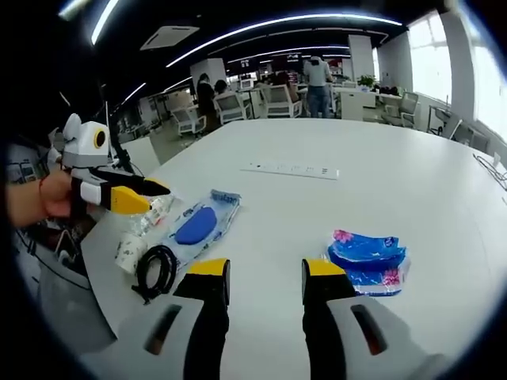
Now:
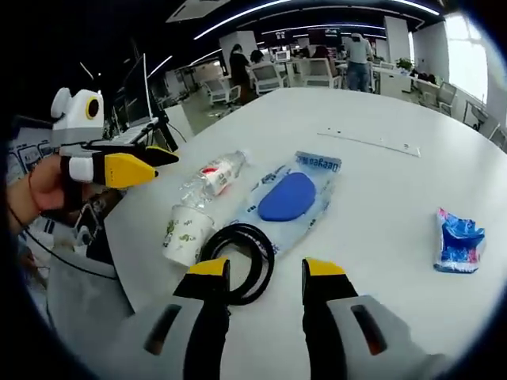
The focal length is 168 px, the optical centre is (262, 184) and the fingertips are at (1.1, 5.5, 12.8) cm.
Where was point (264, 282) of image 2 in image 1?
[167, 284]
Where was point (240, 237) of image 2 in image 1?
[160, 255]
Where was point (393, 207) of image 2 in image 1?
[283, 233]
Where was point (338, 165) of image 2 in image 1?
[237, 199]
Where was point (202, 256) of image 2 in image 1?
[138, 266]
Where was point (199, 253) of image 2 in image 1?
[136, 264]
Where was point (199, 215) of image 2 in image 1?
[135, 238]
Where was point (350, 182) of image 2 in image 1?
[250, 213]
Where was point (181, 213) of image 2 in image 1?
[125, 236]
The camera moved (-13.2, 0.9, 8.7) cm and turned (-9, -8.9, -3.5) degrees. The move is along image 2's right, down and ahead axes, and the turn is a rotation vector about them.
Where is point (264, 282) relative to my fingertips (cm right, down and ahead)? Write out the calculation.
Same point in image 1: (167, 284)
Lens distortion: too large to triangulate
Estimated depth ≈ 16.7 cm
Right of the camera ≈ 0.2 cm
Down from the camera ≈ 11.1 cm
From the fingertips = (right, down, depth) - fingertips = (0.2, 11.1, 16.7) - (1.1, 5.5, 12.8) = (-0.9, 5.6, 3.9) cm
Between the fingers? no
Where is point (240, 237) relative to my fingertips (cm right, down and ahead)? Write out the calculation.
Same point in image 1: (160, 255)
Lens distortion: too large to triangulate
Estimated depth ≈ 21.5 cm
Right of the camera ≈ -2.9 cm
Down from the camera ≈ 7.2 cm
From the fingertips = (right, down, depth) - fingertips = (-2.9, 7.2, 21.5) - (1.1, 5.5, 12.8) = (-4.0, 1.7, 8.7) cm
Between the fingers? no
